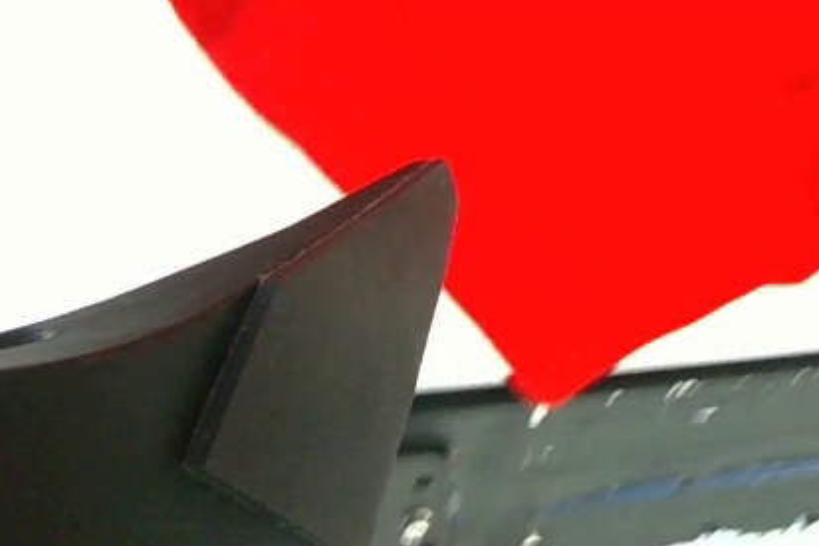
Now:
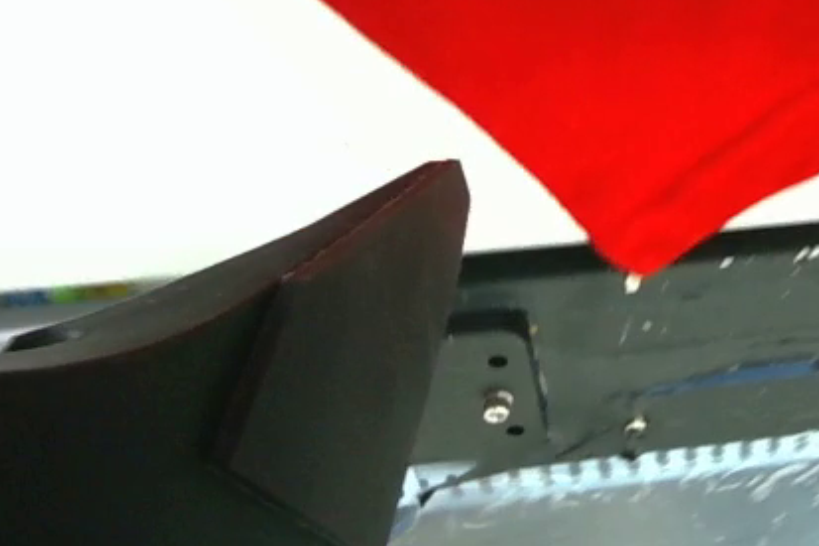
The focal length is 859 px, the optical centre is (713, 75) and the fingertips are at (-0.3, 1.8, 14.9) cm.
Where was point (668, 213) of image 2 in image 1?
[576, 345]
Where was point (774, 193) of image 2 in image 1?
[655, 341]
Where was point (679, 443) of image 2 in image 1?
out of view
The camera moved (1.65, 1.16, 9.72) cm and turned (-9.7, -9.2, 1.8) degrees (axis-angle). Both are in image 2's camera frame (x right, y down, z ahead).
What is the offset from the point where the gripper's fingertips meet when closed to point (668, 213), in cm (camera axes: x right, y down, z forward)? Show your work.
Match in image 1: (576, 345)
Lens distortion: small
With the camera's turn undone = (576, 345) rotated by (9.7, 9.2, -1.8) degrees = (724, 191)
Parallax in x = 724 − 668 = 56 px
Pixels from centre = 724 − 713 = 11 px
Depth = (focal length × move right − pixels from centre × move ahead) / parallax = (859 × 1.65 − 11 × 9.72) / 56 = (1417.35 − 106.92) / 56 = 1310.43 / 56 = 23.4 cm
Right of the camera = (x − centre x) × depth / focal length = (668 − 713) × 23.4 / 859 = -1.2 cm
Down from the camera = (y − centre y) × depth / focal length = (213 − 75) × 23.4 / 859 = 3.8 cm
From the fingertips = (right, down, depth) − fingertips = (-1.2, 3.8, 23.4) − (-0.3, 1.8, 14.9) = (-0.9, 2.0, 8.5) cm
Would the fingertips close on that exact spot? no
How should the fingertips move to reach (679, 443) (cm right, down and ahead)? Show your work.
Match in image 1: out of view, so can't triangulate
Depth by eye ≈ 31.8 cm
Right of the camera = (x − centre x) × depth / focal length = (679 − 713) × 31.8 / 859 = -1.3 cm
Down from the camera = (y − centre y) × depth / focal length = (443 − 75) × 31.8 / 859 = 13.6 cm
From the fingertips = (right, down, depth) − fingertips = (-1.3, 13.6, 31.8) − (-0.3, 1.8, 14.9) = (-1.0, 11.8, 16.9) cm
Would the fingertips close on that exact spot? no
